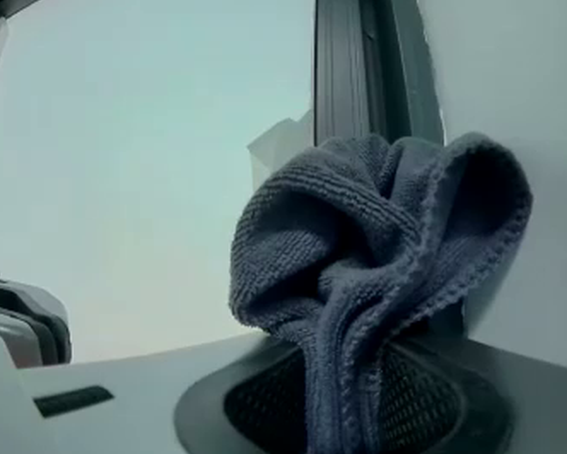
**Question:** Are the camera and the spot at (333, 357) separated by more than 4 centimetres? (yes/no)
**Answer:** yes

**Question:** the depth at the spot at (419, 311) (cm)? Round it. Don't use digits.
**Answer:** eight centimetres

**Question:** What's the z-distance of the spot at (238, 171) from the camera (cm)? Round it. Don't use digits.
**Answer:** thirty-one centimetres

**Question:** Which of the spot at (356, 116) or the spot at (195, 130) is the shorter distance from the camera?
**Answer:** the spot at (356, 116)

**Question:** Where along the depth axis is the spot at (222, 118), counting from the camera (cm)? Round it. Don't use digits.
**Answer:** thirty-one centimetres

